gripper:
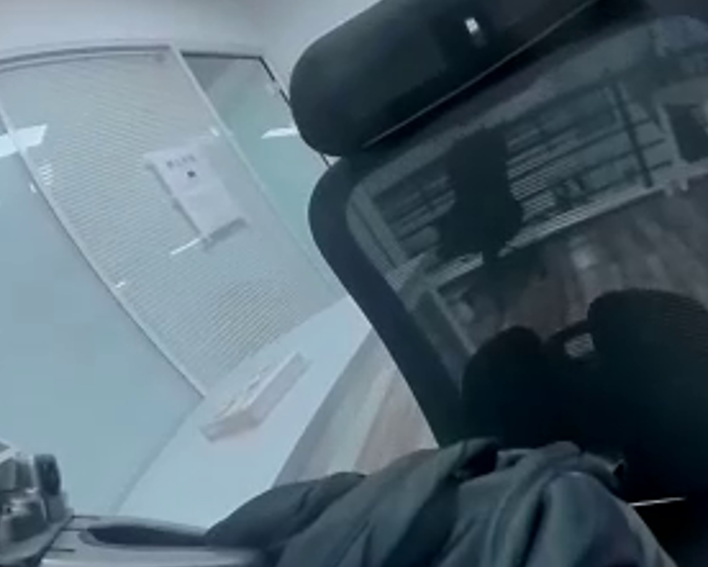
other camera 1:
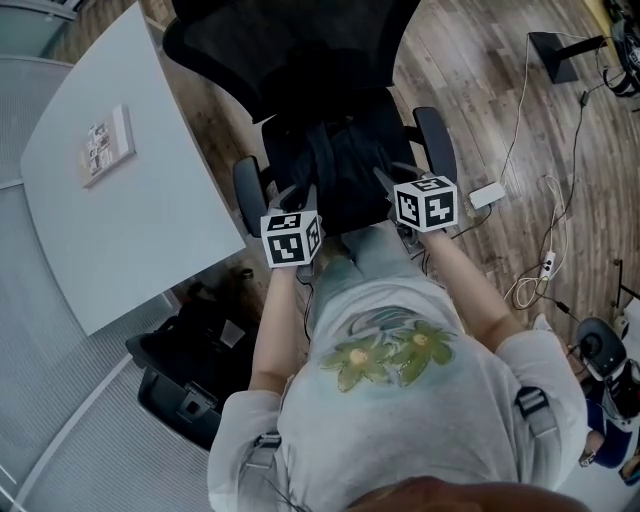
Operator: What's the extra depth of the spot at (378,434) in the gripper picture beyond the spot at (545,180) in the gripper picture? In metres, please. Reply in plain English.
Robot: Close to 1.58 meters.
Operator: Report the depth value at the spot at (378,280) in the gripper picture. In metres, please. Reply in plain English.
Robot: 0.48 meters, roughly.
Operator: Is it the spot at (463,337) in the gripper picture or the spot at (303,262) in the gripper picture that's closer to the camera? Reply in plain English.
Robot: The spot at (463,337) in the gripper picture is closer.
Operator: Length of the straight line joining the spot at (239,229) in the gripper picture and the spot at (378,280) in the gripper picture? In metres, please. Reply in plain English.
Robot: They're about 1.73 meters apart.
